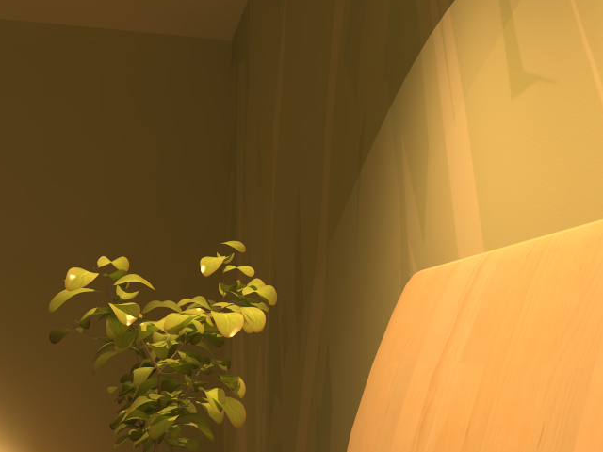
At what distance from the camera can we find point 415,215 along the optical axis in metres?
1.59

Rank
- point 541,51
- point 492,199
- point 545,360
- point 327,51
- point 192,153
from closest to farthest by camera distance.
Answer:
1. point 545,360
2. point 541,51
3. point 492,199
4. point 327,51
5. point 192,153

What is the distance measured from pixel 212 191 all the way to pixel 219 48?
0.77 m

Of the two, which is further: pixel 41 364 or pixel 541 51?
pixel 41 364

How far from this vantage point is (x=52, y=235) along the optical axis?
405cm

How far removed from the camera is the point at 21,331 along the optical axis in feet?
13.0

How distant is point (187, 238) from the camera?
4189 mm

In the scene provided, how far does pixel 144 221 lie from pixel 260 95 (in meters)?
1.09

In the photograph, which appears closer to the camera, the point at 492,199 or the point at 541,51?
the point at 541,51

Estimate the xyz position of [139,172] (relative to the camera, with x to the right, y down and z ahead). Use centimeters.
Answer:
(-81, -27, 418)

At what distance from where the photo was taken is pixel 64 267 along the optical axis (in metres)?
4.03

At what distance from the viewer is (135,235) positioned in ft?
13.6

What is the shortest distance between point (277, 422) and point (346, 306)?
90 cm

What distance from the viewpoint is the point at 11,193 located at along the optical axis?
4.04 metres

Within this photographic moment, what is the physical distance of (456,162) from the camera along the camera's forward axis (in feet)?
4.60

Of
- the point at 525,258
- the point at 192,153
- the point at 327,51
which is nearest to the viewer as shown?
the point at 525,258

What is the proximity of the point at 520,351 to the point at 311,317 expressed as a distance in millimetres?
1499

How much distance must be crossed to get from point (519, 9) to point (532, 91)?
135 millimetres

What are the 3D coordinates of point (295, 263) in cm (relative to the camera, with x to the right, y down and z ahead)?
(-2, 12, 262)

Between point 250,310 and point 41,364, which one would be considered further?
point 41,364

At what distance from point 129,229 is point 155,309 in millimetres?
413

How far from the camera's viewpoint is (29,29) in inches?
164

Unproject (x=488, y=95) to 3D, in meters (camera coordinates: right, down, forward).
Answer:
(0.29, -0.20, 1.29)
